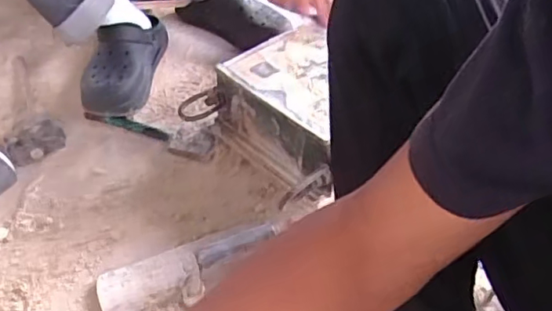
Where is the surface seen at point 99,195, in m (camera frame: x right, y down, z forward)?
(-0.269, 0.061, 0.824)

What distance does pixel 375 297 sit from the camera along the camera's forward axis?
347mm

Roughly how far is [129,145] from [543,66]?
72.9cm

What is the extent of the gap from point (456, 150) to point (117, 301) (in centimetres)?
51.6

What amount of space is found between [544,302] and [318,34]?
54.9cm

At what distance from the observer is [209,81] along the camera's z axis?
3.363ft

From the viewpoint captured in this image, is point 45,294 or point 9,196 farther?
point 9,196

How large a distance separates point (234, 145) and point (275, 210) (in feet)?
0.459

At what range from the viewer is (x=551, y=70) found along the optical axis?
0.848 ft

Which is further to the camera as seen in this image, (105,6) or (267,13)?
(267,13)

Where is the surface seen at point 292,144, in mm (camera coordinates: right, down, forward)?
(22, -16, 805)

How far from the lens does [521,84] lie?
26.8cm

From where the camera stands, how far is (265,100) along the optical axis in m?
0.785

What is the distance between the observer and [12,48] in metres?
1.019

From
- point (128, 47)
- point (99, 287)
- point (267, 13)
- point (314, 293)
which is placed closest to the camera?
point (314, 293)

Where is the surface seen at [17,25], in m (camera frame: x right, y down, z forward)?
(-0.539, -0.272, 1.104)

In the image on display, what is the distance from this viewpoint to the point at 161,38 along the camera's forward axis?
1.017m

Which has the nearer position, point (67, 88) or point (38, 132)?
point (38, 132)

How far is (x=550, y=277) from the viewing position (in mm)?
463

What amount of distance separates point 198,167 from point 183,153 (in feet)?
0.108

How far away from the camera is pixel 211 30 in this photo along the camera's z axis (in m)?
1.110

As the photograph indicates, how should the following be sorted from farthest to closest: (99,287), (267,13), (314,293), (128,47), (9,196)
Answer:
(267,13) → (128,47) → (9,196) → (99,287) → (314,293)
